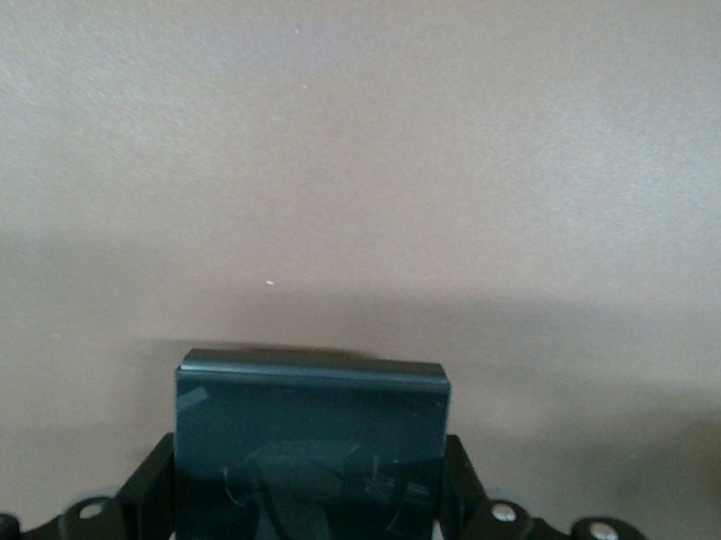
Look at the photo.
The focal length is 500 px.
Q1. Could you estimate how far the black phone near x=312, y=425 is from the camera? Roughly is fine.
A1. Roughly 5 in from the viewpoint.

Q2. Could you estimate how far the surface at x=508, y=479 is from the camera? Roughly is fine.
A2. Roughly 7 in from the viewpoint.

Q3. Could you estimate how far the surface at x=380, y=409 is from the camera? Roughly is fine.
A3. Roughly 5 in from the viewpoint.

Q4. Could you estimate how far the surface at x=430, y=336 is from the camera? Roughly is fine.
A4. Roughly 7 in from the viewpoint.

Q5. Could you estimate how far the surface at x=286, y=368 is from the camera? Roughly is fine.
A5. Roughly 5 in from the viewpoint.

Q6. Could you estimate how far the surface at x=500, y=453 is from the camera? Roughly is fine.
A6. Roughly 7 in from the viewpoint.

